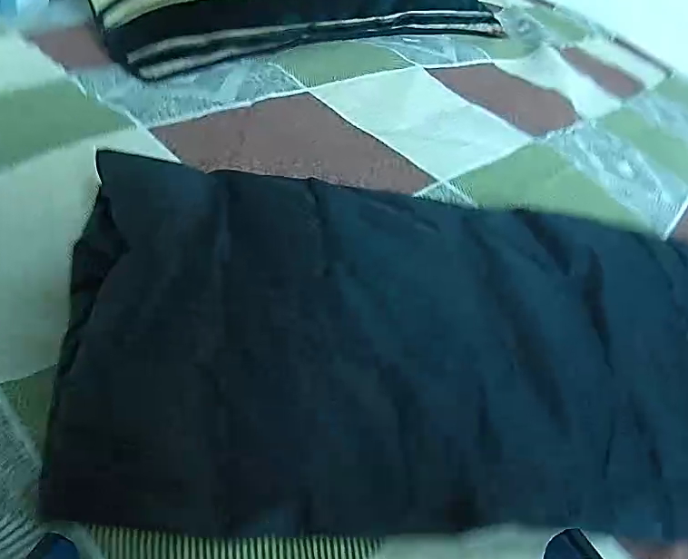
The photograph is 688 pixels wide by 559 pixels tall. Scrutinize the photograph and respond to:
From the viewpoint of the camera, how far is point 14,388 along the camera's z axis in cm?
12.9

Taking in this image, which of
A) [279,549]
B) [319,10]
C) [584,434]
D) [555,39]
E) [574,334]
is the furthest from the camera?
[555,39]

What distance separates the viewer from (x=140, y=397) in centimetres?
11.8

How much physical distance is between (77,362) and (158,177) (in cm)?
7.2

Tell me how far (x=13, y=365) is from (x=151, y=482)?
0.197ft

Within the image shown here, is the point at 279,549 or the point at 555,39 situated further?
the point at 555,39

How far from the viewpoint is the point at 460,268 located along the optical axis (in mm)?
182

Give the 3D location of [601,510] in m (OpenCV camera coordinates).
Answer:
(0.074, 0.062, 0.137)

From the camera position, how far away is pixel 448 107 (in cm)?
33.4

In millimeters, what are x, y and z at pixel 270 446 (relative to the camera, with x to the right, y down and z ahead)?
(-17, 39, 125)

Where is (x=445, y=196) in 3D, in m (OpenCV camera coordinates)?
(0.046, -0.039, 0.252)

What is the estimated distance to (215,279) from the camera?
15.3cm

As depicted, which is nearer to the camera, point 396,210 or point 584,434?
point 584,434

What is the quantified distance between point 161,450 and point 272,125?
191 millimetres

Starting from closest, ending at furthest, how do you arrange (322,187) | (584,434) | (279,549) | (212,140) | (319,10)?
1. (279,549)
2. (584,434)
3. (322,187)
4. (212,140)
5. (319,10)

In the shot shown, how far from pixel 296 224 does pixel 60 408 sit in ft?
0.307

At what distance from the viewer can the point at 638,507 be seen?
14.0cm

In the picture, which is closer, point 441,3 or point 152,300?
point 152,300

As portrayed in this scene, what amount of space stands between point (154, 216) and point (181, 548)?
92 mm

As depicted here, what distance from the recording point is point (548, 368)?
16.1 cm

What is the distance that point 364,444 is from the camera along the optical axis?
0.131 metres

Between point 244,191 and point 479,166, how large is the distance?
0.146m

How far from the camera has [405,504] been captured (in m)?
0.125
